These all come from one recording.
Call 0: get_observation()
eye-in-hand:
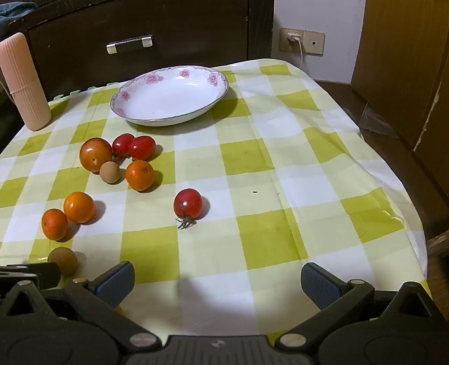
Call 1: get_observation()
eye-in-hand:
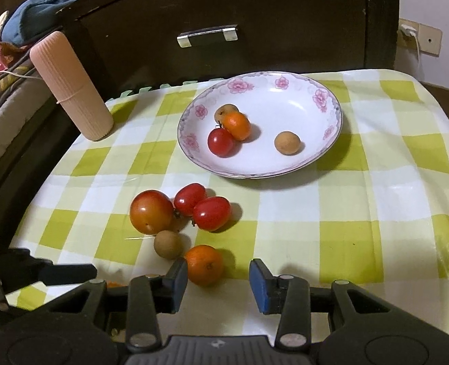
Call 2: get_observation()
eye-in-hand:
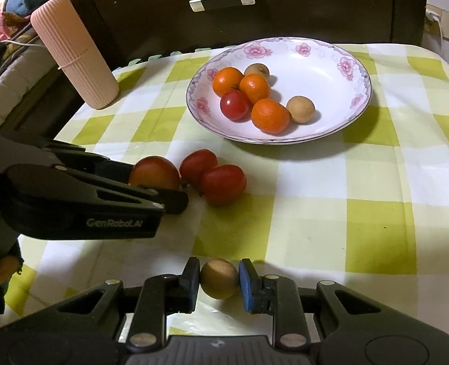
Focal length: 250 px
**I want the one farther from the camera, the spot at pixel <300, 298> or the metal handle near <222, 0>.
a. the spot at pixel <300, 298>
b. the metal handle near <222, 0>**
b.

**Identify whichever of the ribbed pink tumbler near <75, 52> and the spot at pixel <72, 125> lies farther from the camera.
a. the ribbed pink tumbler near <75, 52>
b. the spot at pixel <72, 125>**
b.

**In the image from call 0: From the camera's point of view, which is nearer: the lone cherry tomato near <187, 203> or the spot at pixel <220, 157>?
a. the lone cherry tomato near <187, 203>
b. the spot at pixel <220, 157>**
a.

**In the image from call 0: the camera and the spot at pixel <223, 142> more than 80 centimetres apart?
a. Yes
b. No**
b.

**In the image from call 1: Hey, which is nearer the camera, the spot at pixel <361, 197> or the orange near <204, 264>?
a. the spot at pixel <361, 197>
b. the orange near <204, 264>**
b.

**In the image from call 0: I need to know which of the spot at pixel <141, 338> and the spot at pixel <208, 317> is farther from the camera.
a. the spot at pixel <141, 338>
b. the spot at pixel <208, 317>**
b.

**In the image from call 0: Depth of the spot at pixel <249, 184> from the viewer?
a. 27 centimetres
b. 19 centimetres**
a.

